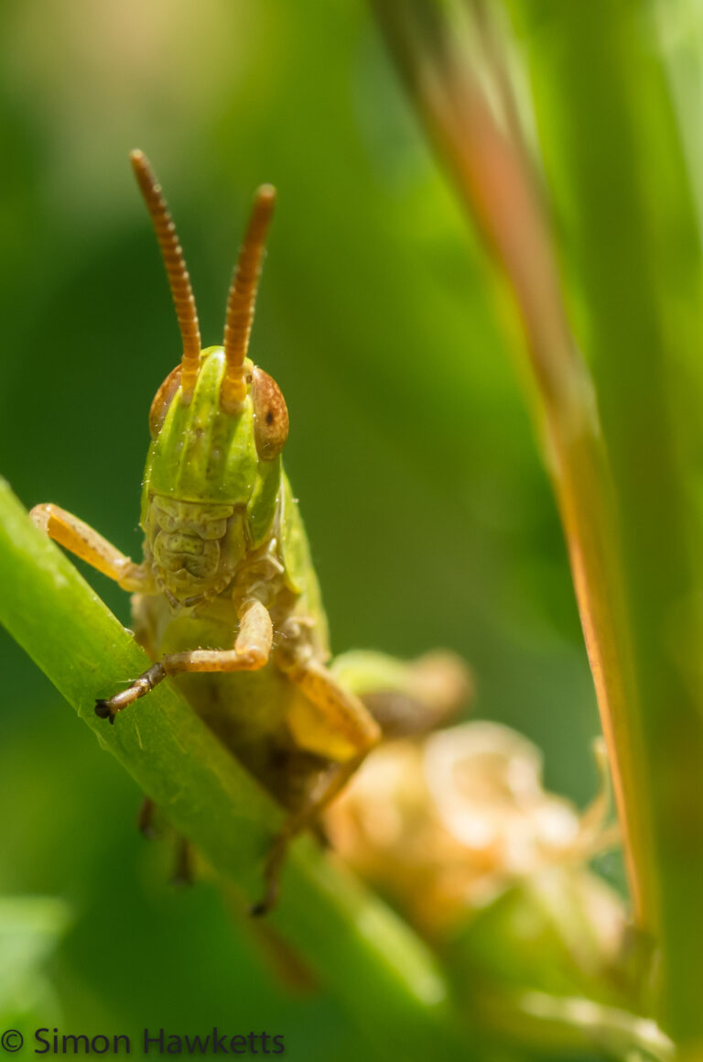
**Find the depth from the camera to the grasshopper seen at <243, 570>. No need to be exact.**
3 cm

